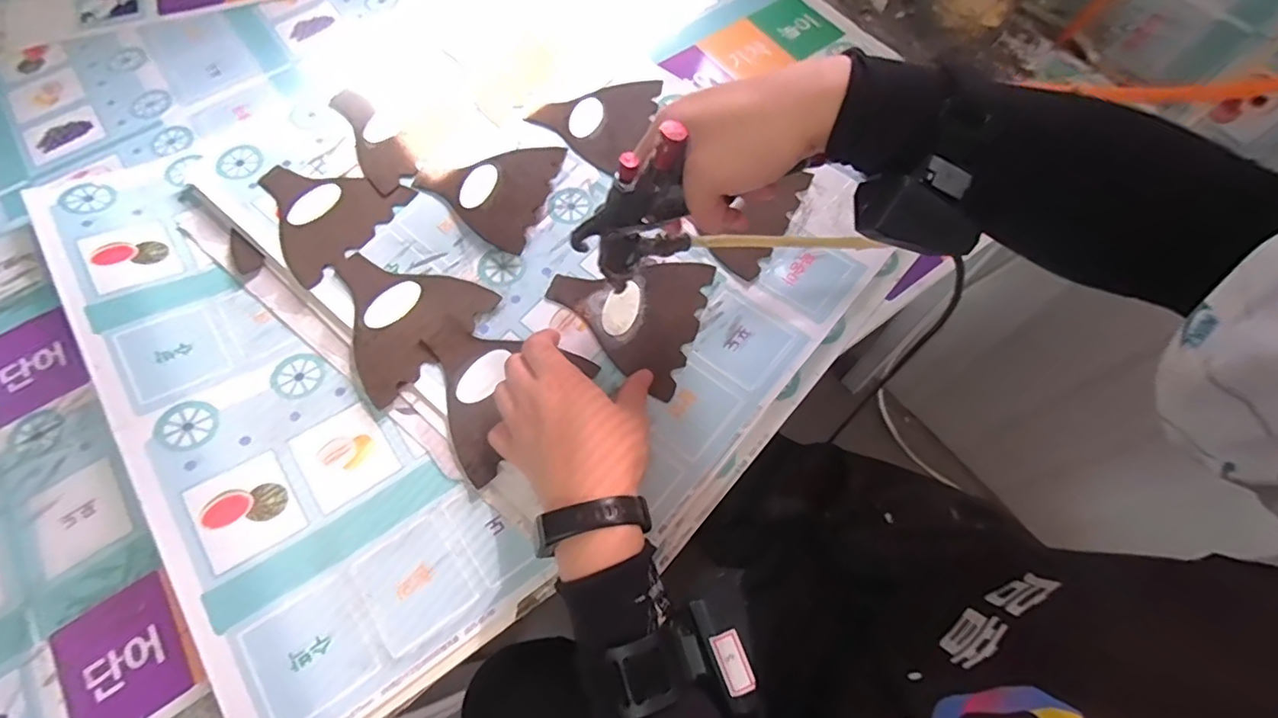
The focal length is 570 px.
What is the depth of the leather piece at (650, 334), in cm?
46.1
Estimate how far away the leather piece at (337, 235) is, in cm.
49.1
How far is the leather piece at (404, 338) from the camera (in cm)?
45.5
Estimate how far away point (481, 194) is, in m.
0.491
